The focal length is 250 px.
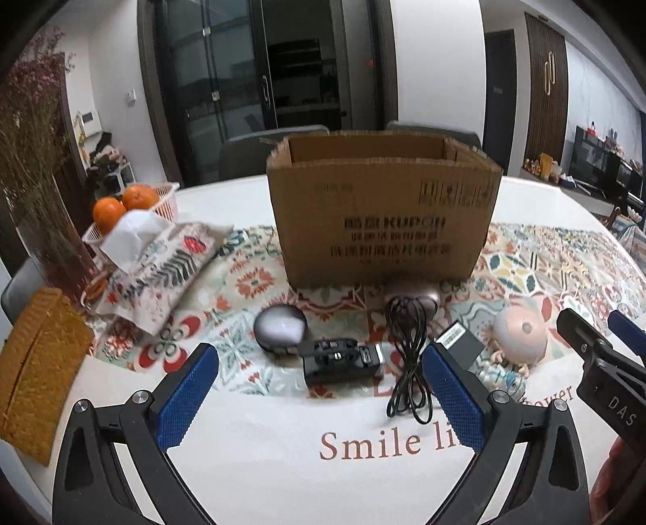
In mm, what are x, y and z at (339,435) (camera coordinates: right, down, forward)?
(15, 128, 167)

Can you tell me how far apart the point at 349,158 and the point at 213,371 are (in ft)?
1.018

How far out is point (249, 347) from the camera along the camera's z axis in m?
0.239

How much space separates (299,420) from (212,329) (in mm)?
144

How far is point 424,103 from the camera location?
1.078 meters

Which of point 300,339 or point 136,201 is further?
point 136,201

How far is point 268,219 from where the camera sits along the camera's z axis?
1.435 feet

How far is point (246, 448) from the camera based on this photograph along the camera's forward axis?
16.2 cm

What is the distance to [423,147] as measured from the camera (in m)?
0.296

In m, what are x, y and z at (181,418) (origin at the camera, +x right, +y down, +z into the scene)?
(-0.050, 0.052, 0.068)

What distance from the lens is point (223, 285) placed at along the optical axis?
313mm

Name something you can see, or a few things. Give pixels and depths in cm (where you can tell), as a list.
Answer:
- black gadget [337,362]: 19.2 cm
- coiled cable [408,355]
- white basket [161,202]: 40.6 cm
- dark ball [279,328]: 22.3 cm
- cardboard box [383,218]: 22.3 cm
- dining table [257,477]: 14.3 cm

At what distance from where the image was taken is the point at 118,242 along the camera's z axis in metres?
0.230

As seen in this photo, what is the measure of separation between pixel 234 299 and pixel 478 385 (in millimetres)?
276

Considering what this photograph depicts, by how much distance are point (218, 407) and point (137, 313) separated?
14.3 centimetres

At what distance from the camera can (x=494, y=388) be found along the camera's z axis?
160 millimetres

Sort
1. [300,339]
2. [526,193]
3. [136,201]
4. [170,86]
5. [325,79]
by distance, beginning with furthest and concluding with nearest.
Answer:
[325,79] > [170,86] > [526,193] > [136,201] > [300,339]

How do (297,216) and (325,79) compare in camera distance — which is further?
(325,79)
